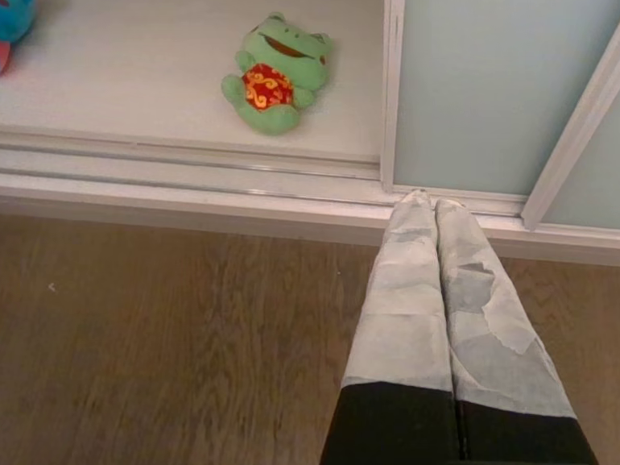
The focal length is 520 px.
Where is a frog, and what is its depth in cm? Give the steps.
Position in the image: (282, 55)
Edge pixels: (251, 126), (300, 29)
Size in the image = √((300 - 251)² + (126 - 29)²) = 109 px
Physical size ≈ 15.7 cm
Depth = focal length × physical size / size in the image = 520 × 15.7 / 109 = 74.9 cm
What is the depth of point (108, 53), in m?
0.806
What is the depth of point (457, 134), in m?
0.608
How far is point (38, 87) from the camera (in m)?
0.775
